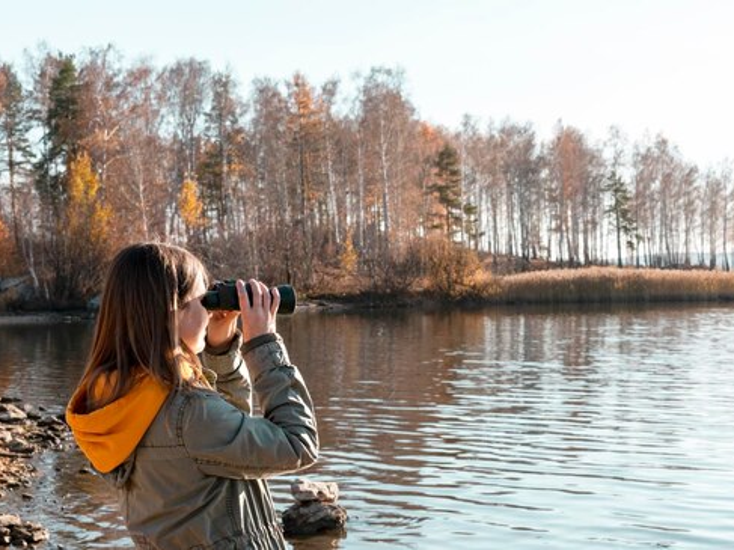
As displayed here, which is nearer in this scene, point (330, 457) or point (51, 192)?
point (330, 457)

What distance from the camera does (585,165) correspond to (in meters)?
72.4

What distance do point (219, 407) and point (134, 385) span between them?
0.22m

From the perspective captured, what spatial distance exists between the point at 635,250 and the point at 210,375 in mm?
79249

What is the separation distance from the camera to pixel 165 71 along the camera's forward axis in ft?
182

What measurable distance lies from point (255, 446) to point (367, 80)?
56305 millimetres

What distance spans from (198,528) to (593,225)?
75111 millimetres

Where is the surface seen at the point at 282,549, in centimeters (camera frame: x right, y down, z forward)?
(-23, 76, 258)

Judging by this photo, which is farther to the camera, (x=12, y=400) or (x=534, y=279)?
(x=534, y=279)

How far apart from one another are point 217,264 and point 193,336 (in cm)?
4956

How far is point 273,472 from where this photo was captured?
2.50m

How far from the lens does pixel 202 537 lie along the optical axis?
8.08ft

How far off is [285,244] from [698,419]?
131ft

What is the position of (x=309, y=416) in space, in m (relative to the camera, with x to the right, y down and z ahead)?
(-0.16, 0.39, 2.56)

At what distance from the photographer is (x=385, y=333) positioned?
32910mm

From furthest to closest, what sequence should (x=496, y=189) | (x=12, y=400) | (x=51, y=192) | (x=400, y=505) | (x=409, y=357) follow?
(x=496, y=189) > (x=51, y=192) > (x=409, y=357) > (x=12, y=400) > (x=400, y=505)

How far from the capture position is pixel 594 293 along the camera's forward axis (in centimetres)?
5231

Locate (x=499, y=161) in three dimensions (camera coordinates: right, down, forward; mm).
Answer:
(10123, -8629, 70241)

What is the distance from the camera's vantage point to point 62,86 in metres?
53.8

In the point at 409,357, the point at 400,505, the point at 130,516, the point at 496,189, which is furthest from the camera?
the point at 496,189

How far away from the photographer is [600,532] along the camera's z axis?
854cm

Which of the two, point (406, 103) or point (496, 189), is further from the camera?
point (496, 189)

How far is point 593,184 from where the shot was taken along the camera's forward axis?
73.4 metres
